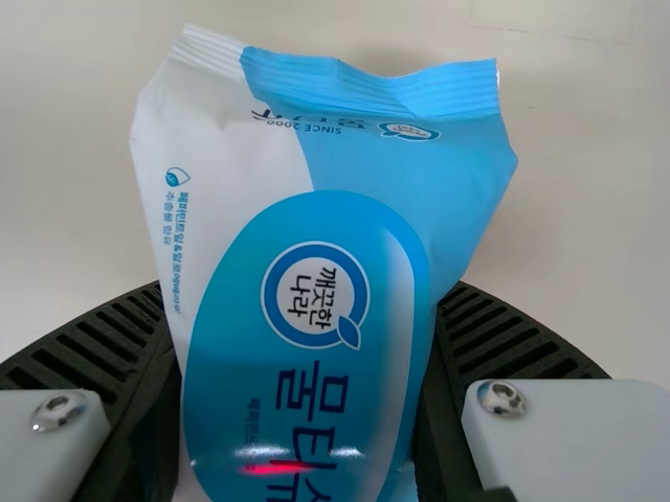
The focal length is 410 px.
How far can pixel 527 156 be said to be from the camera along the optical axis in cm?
15.6

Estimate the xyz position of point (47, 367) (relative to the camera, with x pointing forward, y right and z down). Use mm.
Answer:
(77, -55, 24)

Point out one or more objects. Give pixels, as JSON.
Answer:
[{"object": "wipes pack", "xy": [314, 283]}]

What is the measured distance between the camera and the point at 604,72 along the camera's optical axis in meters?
0.157

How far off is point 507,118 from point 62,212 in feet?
0.604

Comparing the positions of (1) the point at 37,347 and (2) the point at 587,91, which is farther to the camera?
(2) the point at 587,91

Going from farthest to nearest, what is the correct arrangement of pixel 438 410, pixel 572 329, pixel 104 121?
pixel 104 121 > pixel 572 329 > pixel 438 410

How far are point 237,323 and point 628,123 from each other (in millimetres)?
164

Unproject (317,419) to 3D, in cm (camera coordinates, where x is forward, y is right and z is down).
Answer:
(7.9, -0.3, 3.4)

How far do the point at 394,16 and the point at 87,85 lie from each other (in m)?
0.134

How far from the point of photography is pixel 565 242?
0.151 metres

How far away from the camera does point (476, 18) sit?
0.538 ft

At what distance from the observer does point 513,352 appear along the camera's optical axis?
82 mm

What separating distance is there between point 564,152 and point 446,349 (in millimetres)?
111

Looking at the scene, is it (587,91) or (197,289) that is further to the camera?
(587,91)

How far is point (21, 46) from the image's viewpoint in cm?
17.9

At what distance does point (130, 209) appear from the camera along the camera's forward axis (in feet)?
0.543

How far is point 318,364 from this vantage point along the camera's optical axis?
3.07 inches
